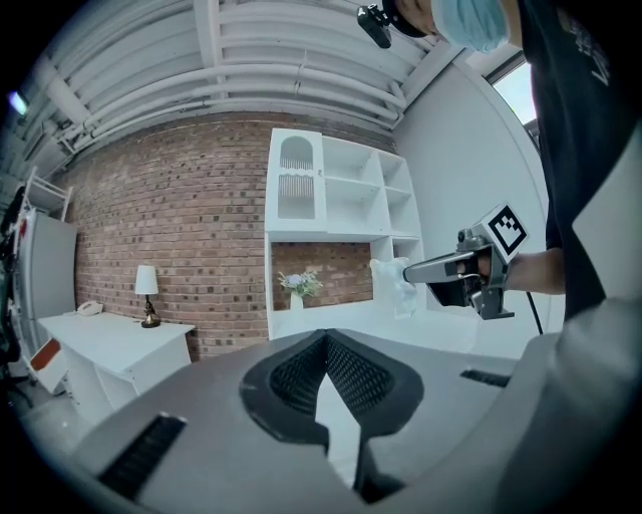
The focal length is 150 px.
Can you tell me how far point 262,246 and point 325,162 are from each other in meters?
0.795

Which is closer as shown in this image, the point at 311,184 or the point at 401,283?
the point at 401,283

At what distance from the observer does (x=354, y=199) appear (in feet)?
3.556

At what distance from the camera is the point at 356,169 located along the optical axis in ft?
3.791

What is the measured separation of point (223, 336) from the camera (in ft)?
2.737

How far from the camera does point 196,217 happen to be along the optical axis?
33.93 inches

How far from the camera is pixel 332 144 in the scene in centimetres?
89.4

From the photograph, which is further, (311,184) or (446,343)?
(311,184)

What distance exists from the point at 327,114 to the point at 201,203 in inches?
57.13

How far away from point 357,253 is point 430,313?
671 mm

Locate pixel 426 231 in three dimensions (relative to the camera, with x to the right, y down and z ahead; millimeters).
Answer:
(972, -219, 1238)

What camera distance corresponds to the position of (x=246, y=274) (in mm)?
926

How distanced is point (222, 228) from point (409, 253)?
135.0 centimetres

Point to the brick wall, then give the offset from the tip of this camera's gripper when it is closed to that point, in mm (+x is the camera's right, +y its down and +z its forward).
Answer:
[182,222], offset (-988, -282, 718)

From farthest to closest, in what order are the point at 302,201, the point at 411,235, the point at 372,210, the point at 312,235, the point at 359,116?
the point at 359,116
the point at 372,210
the point at 411,235
the point at 312,235
the point at 302,201

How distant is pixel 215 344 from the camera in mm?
810

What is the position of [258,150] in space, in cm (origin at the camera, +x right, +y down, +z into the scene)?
(-51.3, -84.6, 102.7)

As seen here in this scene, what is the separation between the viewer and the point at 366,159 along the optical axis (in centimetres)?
103.5
